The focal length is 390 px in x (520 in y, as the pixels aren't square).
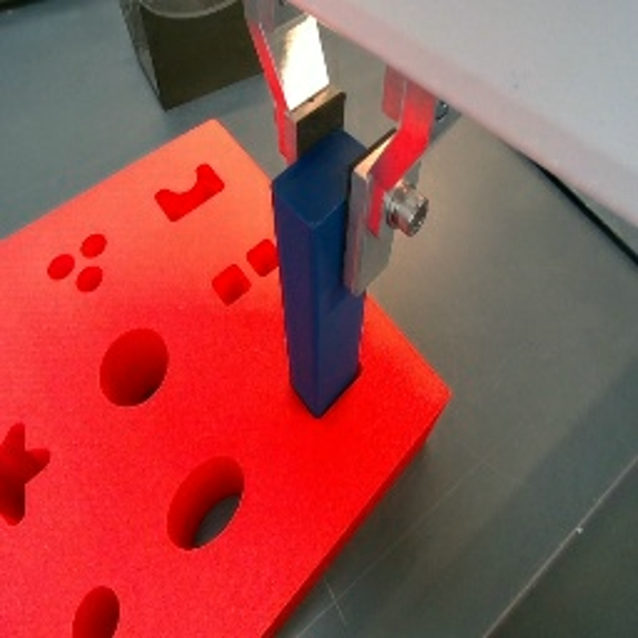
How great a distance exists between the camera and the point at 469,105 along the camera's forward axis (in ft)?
0.22

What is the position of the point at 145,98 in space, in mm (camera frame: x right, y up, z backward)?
(-166, 168, -388)

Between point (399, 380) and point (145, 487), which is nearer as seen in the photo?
point (145, 487)

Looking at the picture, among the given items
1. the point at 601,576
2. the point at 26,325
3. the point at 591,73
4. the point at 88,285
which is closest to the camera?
the point at 591,73

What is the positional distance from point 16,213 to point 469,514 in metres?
0.38

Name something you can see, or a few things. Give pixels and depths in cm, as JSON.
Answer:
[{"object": "board", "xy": [150, 377], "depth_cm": 23.9}]

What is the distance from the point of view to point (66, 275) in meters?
0.24

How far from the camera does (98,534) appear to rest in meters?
0.17

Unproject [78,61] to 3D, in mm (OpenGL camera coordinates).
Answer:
(-249, 209, -413)

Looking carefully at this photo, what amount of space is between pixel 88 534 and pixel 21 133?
12.84 inches

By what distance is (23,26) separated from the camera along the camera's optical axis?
17.24 inches

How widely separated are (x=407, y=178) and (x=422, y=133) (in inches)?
0.58

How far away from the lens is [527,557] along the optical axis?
0.22m

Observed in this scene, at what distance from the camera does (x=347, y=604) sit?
20.5 centimetres

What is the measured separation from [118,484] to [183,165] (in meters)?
0.17

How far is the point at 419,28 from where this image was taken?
0.222 feet

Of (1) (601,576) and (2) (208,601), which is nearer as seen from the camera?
(2) (208,601)

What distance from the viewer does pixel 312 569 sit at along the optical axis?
0.17 m
